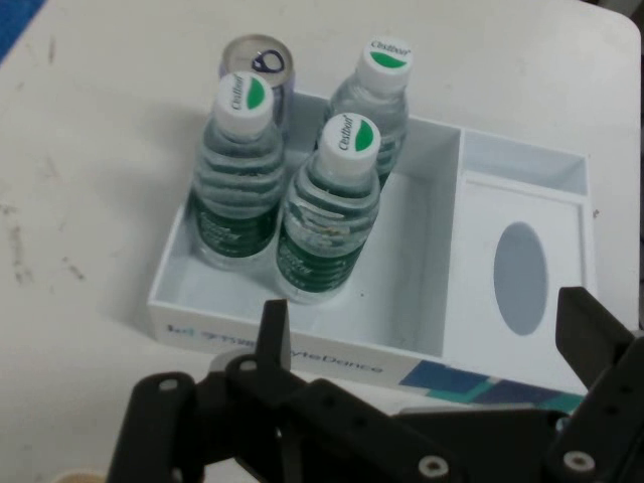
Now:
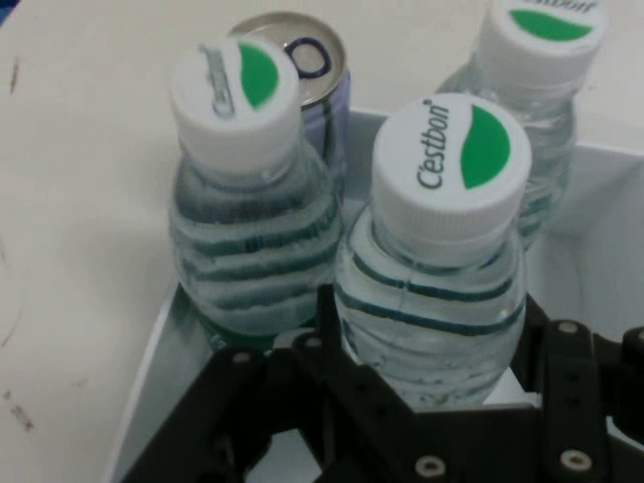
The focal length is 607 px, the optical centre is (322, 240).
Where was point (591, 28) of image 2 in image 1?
[405, 62]
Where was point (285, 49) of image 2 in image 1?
[259, 56]
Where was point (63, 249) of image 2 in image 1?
[97, 172]
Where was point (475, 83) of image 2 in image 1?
[358, 84]
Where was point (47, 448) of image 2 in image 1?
[96, 292]
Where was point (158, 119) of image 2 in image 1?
[157, 89]
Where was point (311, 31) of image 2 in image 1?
[274, 46]
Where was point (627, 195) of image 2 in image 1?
[452, 153]
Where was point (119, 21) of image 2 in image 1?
[125, 16]
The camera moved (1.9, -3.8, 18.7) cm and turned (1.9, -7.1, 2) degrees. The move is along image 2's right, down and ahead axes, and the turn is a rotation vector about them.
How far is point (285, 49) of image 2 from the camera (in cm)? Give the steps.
Same point in image 1: (259, 56)
Lens distortion: small
Corrected for the turn = (259, 56) rotated by (-1.9, 7.1, -2) degrees = (329, 80)
Parallax in x = 329 - 285 = 44 px
Pixels from centre = 329 - 322 = 7 px
Depth = (focal length * move right - pixels from centre * move ahead) / parallax = (607 * 1.9 - 7 * 18.7) / 44 = (1153.3 - 130.9) / 44 = 1022.4 / 44 = 23.2 cm
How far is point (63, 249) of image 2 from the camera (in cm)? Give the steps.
Same point in image 1: (97, 172)
Lens distortion: small
Corrected for the turn = (97, 172) rotated by (-1.9, 7.1, -2) degrees = (178, 201)
Parallax in x = 178 - 63 = 115 px
Pixels from centre = 178 - 322 = -144 px
Depth = (focal length * move right - pixels from centre * move ahead) / parallax = (607 * 1.9 - (-144) * 18.7) / 115 = (1153.3 - (-2692.8)) / 115 = 3846.1 / 115 = 33.4 cm
